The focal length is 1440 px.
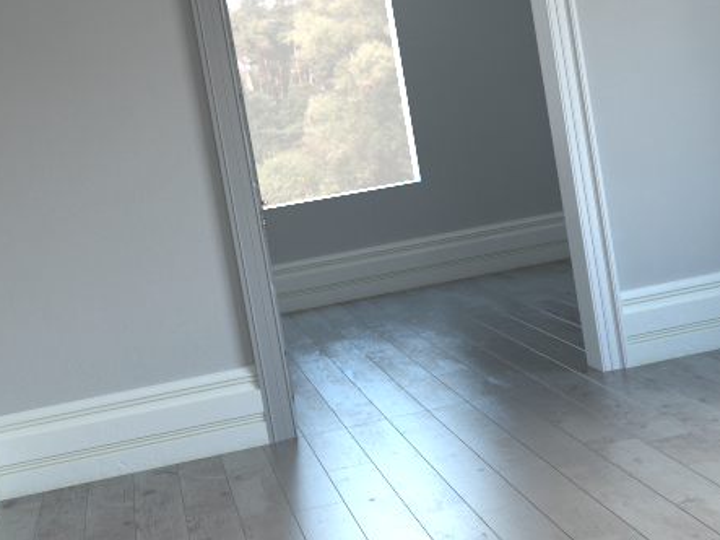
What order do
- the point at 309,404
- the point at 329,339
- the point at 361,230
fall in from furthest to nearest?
the point at 361,230
the point at 329,339
the point at 309,404

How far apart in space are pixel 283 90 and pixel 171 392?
6.69 metres

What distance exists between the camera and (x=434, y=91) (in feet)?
34.7

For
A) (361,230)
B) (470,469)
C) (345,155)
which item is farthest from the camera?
(345,155)

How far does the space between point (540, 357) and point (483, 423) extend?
1267 mm

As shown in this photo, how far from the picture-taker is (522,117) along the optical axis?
1071 cm

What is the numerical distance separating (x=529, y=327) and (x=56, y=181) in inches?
121

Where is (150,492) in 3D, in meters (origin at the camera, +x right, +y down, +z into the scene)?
(-0.86, 0.91, 5.99)

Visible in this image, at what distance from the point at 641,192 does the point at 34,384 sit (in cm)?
287

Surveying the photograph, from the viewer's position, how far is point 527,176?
10756mm

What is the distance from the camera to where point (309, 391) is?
24.6 feet

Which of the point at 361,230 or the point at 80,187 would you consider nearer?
the point at 80,187

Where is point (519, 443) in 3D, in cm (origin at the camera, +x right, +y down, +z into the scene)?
(63, 69, 571)

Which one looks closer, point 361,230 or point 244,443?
point 244,443

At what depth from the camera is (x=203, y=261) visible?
21.0 feet

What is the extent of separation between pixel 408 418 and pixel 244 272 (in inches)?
38.7

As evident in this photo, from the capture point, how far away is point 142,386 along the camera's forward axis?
21.0ft

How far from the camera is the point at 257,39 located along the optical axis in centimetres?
1268

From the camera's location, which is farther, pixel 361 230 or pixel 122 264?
pixel 361 230

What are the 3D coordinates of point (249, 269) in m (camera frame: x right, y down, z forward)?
(-0.49, -0.01, 6.41)

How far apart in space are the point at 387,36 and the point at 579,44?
21.2 ft

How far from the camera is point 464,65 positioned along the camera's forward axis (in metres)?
10.6

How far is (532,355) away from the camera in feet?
24.3
